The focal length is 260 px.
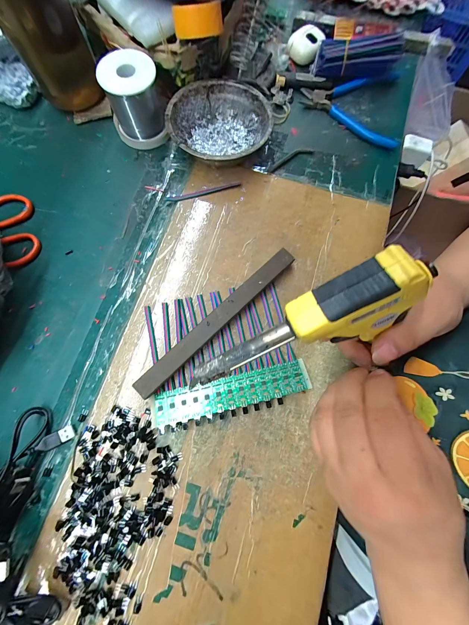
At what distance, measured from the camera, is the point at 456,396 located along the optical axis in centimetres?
19.5

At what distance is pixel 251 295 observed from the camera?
279mm

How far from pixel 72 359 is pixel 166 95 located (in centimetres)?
36.9

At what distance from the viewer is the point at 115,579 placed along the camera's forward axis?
227 millimetres

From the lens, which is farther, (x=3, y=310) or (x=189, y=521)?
(x=3, y=310)

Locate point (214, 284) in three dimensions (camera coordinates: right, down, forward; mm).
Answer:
(-24, -33, 296)

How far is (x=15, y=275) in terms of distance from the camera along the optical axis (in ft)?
0.98

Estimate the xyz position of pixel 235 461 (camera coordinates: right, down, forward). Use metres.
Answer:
(0.001, 0.148, 0.252)

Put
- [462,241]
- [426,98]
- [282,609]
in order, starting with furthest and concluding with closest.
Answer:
[426,98]
[462,241]
[282,609]

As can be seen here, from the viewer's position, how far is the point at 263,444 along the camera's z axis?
0.26 meters

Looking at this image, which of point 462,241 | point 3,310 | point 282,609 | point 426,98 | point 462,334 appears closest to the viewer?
point 462,334

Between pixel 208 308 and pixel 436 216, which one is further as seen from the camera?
pixel 436 216

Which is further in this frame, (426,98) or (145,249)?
(426,98)

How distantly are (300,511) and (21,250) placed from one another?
41.7 cm

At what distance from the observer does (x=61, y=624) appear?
22.0cm

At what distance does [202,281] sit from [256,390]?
0.14 metres

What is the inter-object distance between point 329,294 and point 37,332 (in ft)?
1.00

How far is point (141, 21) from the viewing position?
0.29 meters

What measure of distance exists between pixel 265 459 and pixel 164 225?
28.6cm

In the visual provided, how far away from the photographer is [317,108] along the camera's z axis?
0.36m

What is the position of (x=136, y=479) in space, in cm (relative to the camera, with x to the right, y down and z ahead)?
(-9.5, 16.1, 24.6)

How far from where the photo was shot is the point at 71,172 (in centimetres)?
33.6

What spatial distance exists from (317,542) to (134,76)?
523mm
